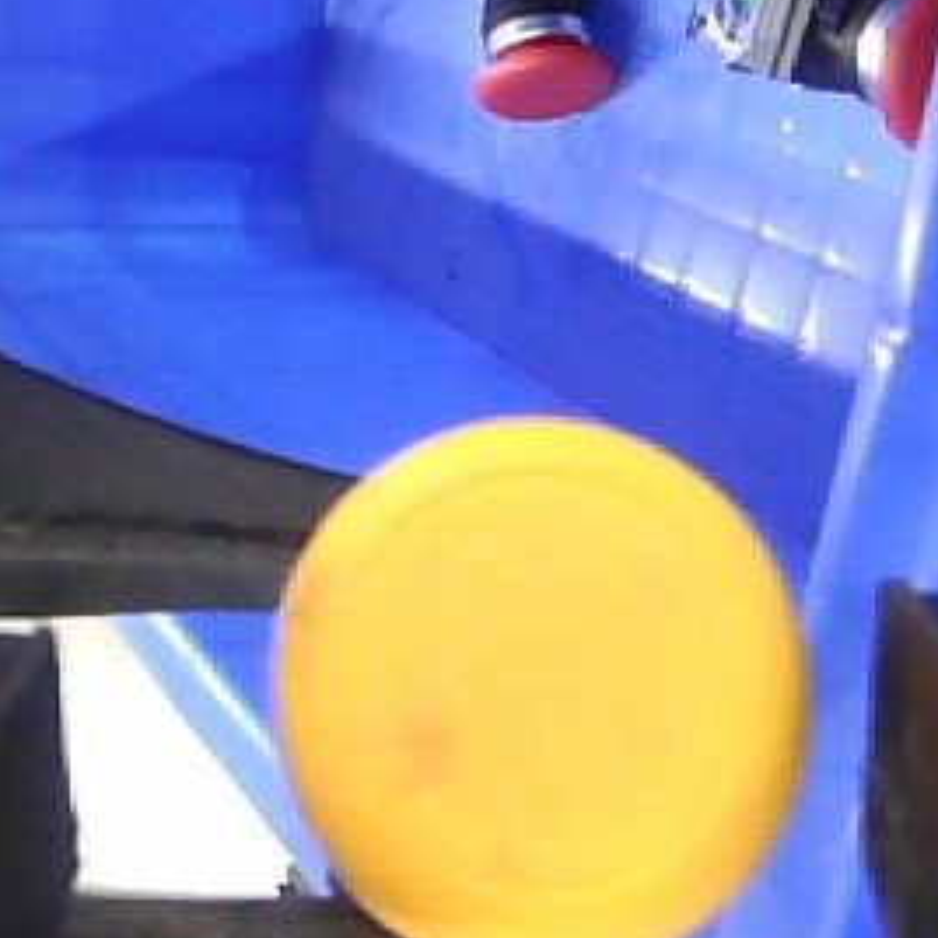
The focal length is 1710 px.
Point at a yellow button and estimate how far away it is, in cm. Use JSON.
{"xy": [537, 631], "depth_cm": 11.7}
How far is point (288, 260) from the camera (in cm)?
53.8
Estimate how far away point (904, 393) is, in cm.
16.2
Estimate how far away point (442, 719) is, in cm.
11.6
